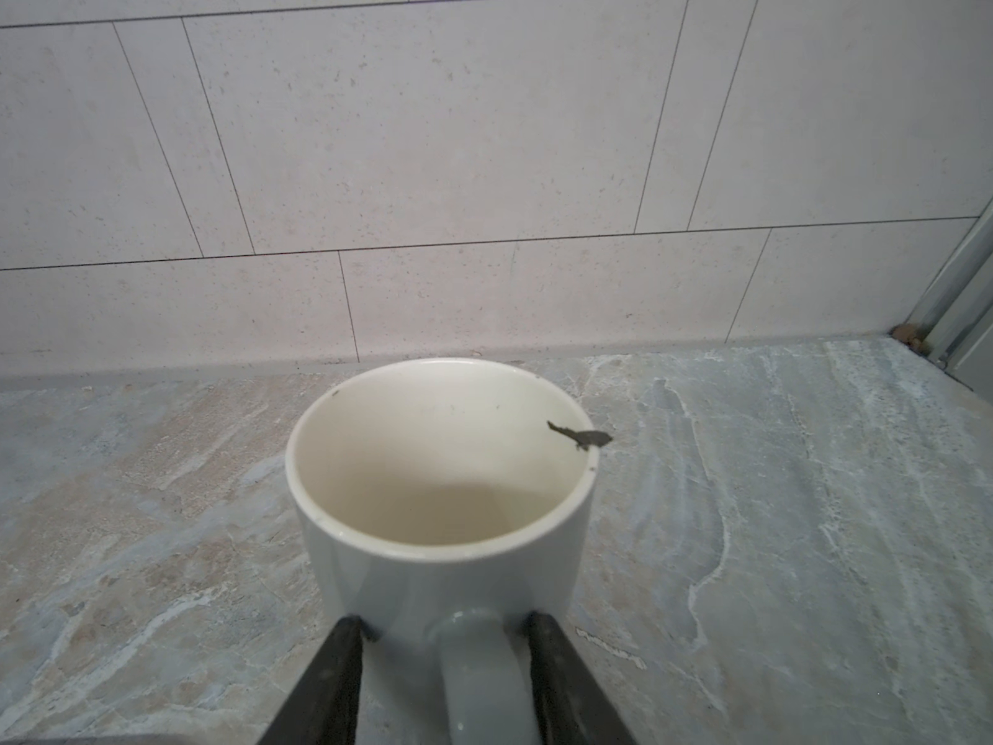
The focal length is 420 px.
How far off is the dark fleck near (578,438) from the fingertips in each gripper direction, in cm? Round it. right: 4, up: 3, forward: 3
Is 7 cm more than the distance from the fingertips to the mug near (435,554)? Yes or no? Yes
